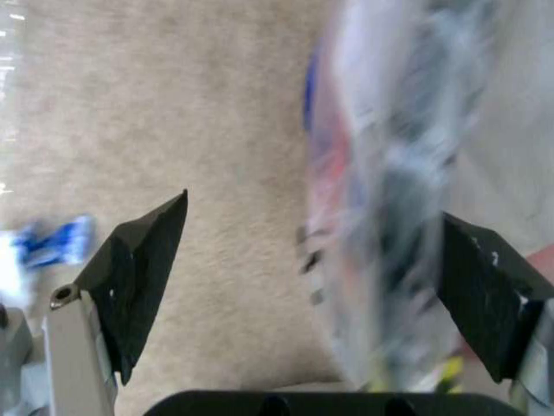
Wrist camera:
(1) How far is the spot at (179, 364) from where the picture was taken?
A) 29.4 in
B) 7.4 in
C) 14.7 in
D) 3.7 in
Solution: C
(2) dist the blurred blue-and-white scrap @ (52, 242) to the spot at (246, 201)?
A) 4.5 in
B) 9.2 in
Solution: B
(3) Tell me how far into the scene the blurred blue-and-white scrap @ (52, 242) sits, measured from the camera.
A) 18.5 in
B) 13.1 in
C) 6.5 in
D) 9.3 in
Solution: B
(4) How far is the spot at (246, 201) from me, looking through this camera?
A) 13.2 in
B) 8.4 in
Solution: A
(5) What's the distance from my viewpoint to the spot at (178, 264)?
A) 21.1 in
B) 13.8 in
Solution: B
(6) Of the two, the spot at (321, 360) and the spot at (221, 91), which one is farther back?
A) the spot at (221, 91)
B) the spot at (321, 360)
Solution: B
